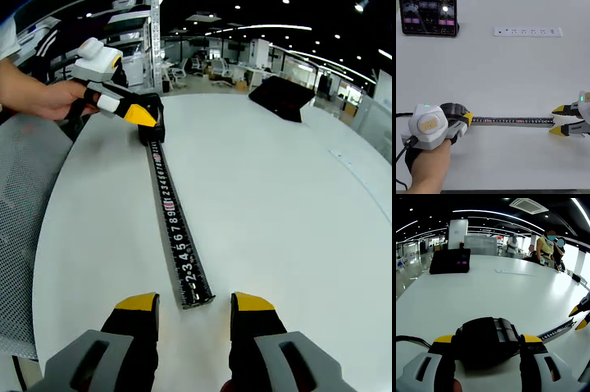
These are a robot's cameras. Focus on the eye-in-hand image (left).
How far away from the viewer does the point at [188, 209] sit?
about 19.2 cm

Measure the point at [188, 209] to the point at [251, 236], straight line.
about 7.4 cm

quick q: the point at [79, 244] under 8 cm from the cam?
no

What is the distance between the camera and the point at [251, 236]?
about 16.7 cm

